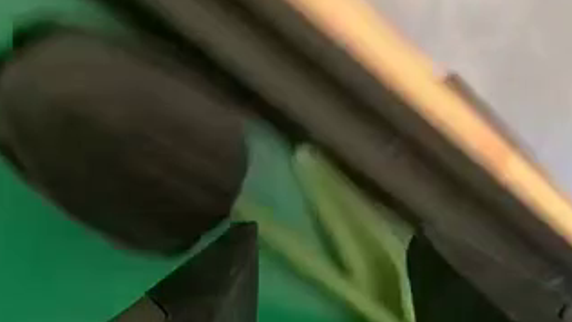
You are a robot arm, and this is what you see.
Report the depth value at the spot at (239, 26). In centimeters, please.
Close to 12.0 cm.
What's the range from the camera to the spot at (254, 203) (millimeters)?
135 mm, roughly.
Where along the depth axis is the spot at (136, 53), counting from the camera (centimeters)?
Estimated at 11.6 cm.
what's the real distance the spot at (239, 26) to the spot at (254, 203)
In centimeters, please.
Close to 4.0 cm.
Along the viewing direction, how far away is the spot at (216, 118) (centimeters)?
Roughly 12.2 cm.
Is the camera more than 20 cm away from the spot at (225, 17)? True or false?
False
